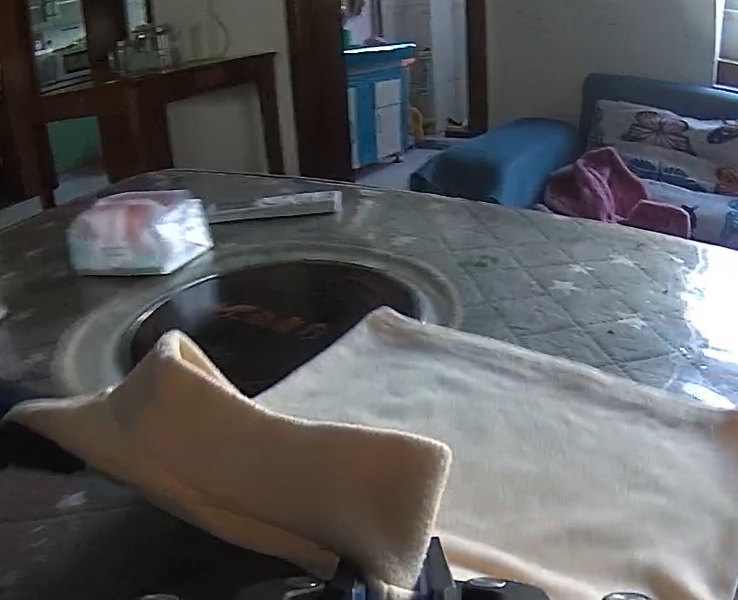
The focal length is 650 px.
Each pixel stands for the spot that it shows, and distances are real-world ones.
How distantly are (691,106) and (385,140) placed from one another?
2.111 metres

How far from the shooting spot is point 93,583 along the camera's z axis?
257 millimetres

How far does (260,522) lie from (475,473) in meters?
0.169

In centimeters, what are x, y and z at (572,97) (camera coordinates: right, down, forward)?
(65.1, -67.9, 197.0)

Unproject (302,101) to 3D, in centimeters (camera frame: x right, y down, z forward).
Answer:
(-27.7, -83.0, 259.6)

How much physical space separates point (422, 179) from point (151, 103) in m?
1.148

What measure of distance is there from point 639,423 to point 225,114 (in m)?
2.673

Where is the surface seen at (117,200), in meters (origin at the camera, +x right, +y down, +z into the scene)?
(-0.249, -0.105, 0.606)

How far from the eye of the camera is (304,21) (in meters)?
2.453

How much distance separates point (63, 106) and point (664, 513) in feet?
8.337

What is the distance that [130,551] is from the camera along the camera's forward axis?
0.904ft

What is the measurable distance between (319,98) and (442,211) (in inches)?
82.98

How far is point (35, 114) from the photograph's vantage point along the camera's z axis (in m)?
2.396

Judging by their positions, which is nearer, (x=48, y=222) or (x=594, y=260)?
(x=594, y=260)

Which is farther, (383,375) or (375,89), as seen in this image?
(375,89)

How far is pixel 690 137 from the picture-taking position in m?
1.615

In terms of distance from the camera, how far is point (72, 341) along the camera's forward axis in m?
0.489

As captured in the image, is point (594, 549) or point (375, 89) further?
point (375, 89)

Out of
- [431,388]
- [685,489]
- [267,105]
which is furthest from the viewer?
[267,105]

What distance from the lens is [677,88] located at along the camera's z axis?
67.15 inches

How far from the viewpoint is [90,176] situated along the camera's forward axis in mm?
3745

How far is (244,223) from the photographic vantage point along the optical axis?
71.5cm

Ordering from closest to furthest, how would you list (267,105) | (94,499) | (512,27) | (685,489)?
1. (685,489)
2. (94,499)
3. (512,27)
4. (267,105)
